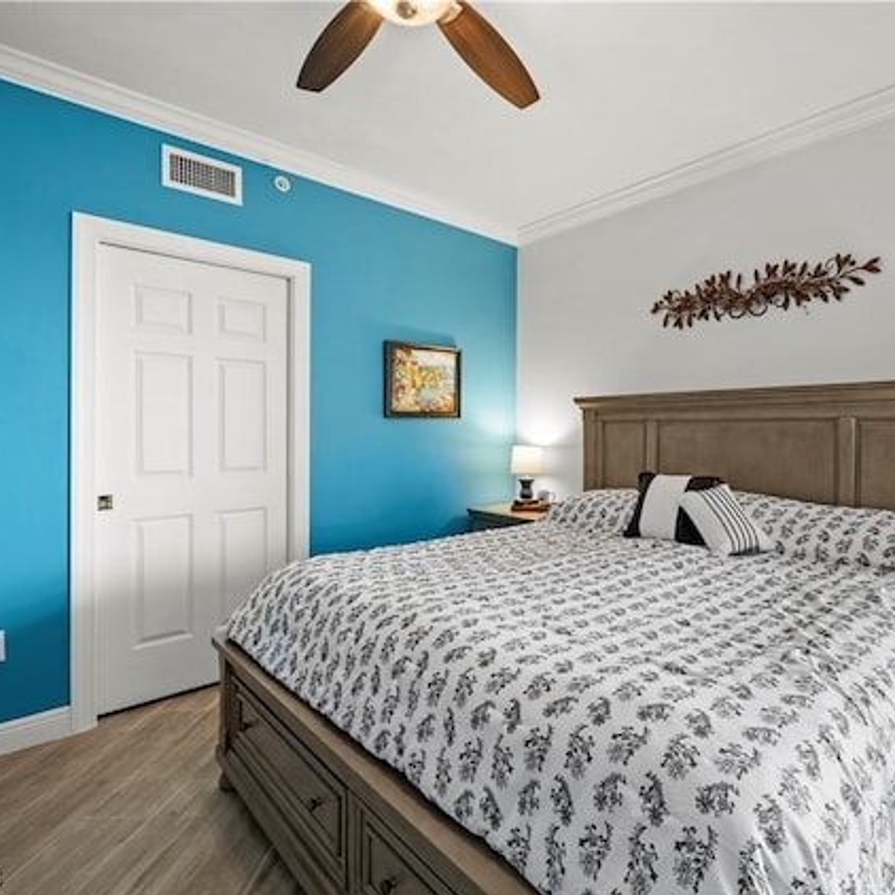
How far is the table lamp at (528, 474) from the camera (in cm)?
383.0
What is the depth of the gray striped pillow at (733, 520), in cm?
235.0
